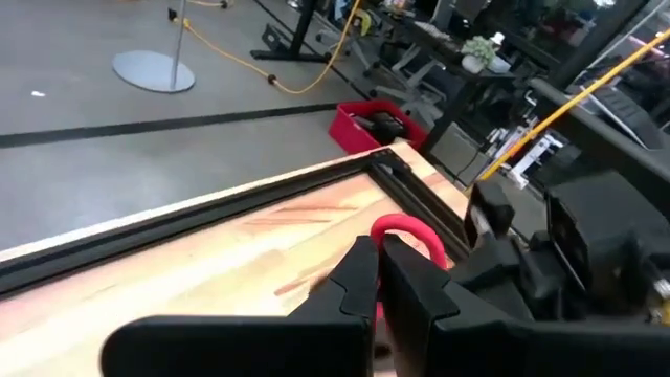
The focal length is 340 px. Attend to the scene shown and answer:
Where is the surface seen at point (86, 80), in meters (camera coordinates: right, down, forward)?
(-1.239, -0.550, 1.652)

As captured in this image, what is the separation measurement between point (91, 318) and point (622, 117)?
95.8cm

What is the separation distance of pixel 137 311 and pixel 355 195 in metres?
0.320

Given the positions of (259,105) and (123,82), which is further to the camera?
(259,105)

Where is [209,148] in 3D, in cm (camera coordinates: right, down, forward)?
(-63.4, -21.6, 167.2)

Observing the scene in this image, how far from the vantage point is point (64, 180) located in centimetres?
123.4

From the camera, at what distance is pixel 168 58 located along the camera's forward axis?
2072 millimetres

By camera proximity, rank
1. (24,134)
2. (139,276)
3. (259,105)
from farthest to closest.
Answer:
(259,105)
(24,134)
(139,276)

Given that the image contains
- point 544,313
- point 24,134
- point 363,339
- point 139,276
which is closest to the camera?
point 363,339

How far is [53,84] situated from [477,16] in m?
3.077

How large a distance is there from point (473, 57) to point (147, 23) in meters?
2.120

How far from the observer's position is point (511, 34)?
9.504ft

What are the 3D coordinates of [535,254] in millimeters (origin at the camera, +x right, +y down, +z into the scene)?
(120, 38, 204)

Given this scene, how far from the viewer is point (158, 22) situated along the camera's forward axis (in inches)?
92.99

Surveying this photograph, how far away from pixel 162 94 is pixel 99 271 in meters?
1.800

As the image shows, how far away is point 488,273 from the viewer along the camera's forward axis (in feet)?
0.672

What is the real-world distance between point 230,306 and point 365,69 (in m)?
3.335

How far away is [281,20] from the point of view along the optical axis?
3.293 m

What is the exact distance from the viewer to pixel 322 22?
11.272ft

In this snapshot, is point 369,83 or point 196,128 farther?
point 369,83

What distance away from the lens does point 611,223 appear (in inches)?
6.06

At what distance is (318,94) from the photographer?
8.500 feet

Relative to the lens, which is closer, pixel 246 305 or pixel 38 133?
pixel 246 305
